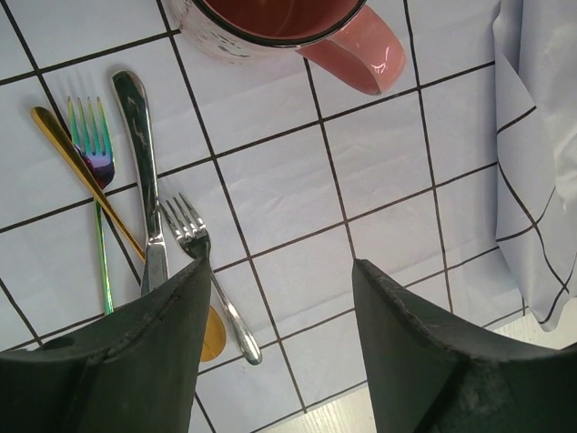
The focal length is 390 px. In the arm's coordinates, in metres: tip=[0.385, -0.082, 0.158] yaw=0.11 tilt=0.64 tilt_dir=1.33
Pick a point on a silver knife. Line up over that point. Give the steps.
Silver knife: at (128, 86)
Spot straight below the gripper: (232, 190)
Offset right in the picture ≈ -0.064 m
Offset up in the picture ≈ 0.071 m
Picture right, in the arm's axes = (cos(yaw), sin(yaw)) = (cos(0.11), sin(0.11)) = (0.994, 0.110)
Picture up, in the arm's axes = (-sin(yaw), cos(yaw)) = (-0.110, 0.994)
Move = offset right × picture right + offset up × picture up = -0.064 × (0.994, 0.110) + 0.071 × (-0.110, 0.994) = (-0.071, 0.064) m
New position = tip + move = (0.385, -0.082) + (-0.071, 0.064) = (0.314, -0.018) m
Distance to move = √((-0.071)² + 0.064²) = 0.096 m
Lined up already (within 0.02 m)? 0.096 ≥ 0.02, so no
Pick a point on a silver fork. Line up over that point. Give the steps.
Silver fork: at (190, 232)
Spot straight below the gripper: (232, 190)
Offset right in the picture ≈ -0.032 m
Offset up in the picture ≈ -0.029 m
Picture right, in the arm's axes = (cos(yaw), sin(yaw)) = (cos(0.11), sin(0.11)) = (0.994, 0.110)
Picture up, in the arm's axes = (-sin(yaw), cos(yaw)) = (-0.110, 0.994)
Move = offset right × picture right + offset up × picture up = -0.032 × (0.994, 0.110) + (-0.029) × (-0.110, 0.994) = (-0.029, -0.032) m
New position = tip + move = (0.385, -0.082) + (-0.029, -0.032) = (0.356, -0.114) m
Distance to move = √((-0.029)² + (-0.032)²) = 0.043 m
Lined up already (within 0.02 m)? 0.043 ≥ 0.02, so no
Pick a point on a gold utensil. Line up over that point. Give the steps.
Gold utensil: at (45, 120)
Spot straight below the gripper: (232, 190)
Offset right in the picture ≈ -0.114 m
Offset up in the picture ≈ 0.052 m
Picture right, in the arm's axes = (cos(yaw), sin(yaw)) = (cos(0.11), sin(0.11)) = (0.994, 0.110)
Picture up, in the arm's axes = (-sin(yaw), cos(yaw)) = (-0.110, 0.994)
Move = offset right × picture right + offset up × picture up = -0.114 × (0.994, 0.110) + 0.052 × (-0.110, 0.994) = (-0.119, 0.039) m
New position = tip + move = (0.385, -0.082) + (-0.119, 0.039) = (0.266, -0.043) m
Distance to move = √((-0.119)² + 0.039²) = 0.125 m
Lined up already (within 0.02 m)? 0.125 ≥ 0.02, so no
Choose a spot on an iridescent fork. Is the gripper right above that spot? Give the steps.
Iridescent fork: at (91, 140)
Spot straight below the gripper: (232, 190)
Offset right in the picture ≈ -0.090 m
Offset up in the picture ≈ 0.039 m
Picture right, in the arm's axes = (cos(yaw), sin(yaw)) = (cos(0.11), sin(0.11)) = (0.994, 0.110)
Picture up, in the arm's axes = (-sin(yaw), cos(yaw)) = (-0.110, 0.994)
Move = offset right × picture right + offset up × picture up = -0.090 × (0.994, 0.110) + 0.039 × (-0.110, 0.994) = (-0.094, 0.029) m
New position = tip + move = (0.385, -0.082) + (-0.094, 0.029) = (0.291, -0.053) m
Distance to move = √((-0.094)² + 0.029²) = 0.098 m
Lined up (within 0.02 m)? 0.098 ≥ 0.02, so no
